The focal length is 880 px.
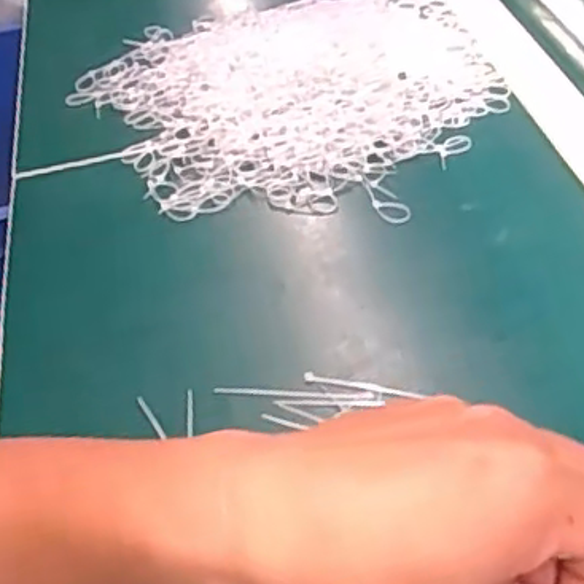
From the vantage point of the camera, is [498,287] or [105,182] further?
[105,182]

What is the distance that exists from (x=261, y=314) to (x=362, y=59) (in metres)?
0.244

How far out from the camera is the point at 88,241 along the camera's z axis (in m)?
0.544

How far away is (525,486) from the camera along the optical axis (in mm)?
261

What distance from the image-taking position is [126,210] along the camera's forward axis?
559 mm

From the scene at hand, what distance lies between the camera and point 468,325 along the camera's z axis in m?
0.452

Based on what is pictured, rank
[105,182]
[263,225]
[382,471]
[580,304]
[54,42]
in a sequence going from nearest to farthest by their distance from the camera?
[382,471]
[580,304]
[263,225]
[105,182]
[54,42]

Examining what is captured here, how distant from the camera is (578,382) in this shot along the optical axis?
1.373 ft

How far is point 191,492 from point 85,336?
232 millimetres

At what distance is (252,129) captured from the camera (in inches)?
23.28

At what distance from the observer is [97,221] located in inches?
21.90

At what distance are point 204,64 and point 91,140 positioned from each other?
102 mm

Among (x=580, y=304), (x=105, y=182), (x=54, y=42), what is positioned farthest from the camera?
(x=54, y=42)

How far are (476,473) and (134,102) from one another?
18.15 inches

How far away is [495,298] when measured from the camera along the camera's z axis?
1.520 feet

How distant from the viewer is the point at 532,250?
486 mm

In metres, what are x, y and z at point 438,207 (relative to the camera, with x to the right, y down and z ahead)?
(0.087, -0.050, 0.521)

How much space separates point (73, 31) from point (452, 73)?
346 millimetres

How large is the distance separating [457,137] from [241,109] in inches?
5.95

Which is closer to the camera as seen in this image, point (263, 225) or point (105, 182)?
point (263, 225)

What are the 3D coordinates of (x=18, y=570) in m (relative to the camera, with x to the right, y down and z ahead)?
(-0.085, 0.086, 0.284)

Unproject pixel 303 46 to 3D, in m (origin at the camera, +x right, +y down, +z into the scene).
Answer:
(0.008, -0.181, 0.642)

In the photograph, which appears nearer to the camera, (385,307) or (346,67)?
(385,307)
